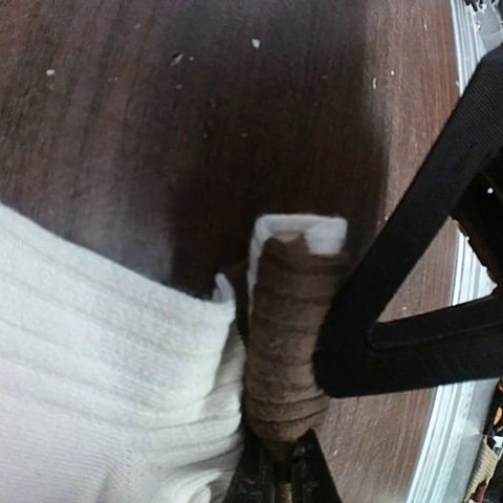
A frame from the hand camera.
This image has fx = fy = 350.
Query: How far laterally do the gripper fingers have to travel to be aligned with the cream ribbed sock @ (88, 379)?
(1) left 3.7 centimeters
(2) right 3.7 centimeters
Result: 1
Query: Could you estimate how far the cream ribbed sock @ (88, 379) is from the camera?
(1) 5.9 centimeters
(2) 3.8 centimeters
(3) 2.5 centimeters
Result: 1
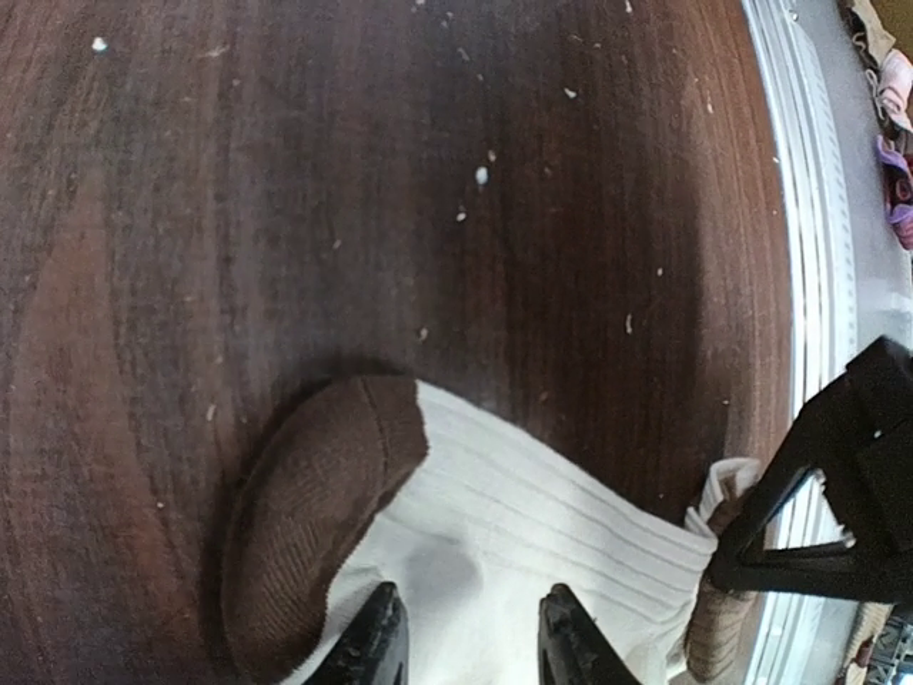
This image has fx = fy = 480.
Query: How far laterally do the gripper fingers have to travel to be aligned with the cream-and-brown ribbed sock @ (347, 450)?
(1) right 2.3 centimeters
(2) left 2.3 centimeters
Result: 2
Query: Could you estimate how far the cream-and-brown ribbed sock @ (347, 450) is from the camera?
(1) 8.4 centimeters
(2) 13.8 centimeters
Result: 1
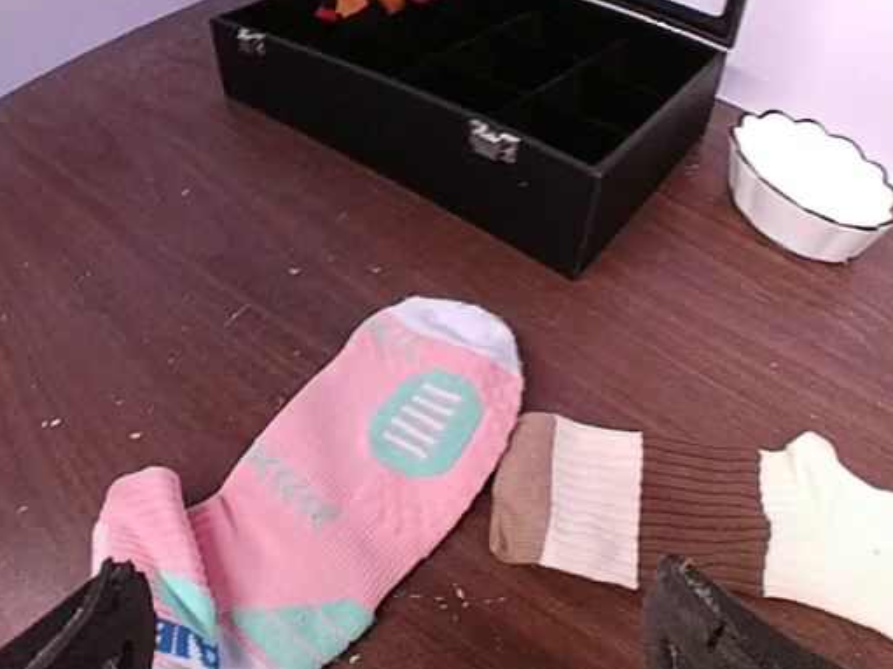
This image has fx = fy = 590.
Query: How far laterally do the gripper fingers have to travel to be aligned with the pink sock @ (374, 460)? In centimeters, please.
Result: left 0.7 centimeters
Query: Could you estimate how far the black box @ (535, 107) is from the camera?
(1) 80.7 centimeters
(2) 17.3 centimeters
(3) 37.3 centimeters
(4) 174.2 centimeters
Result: 3
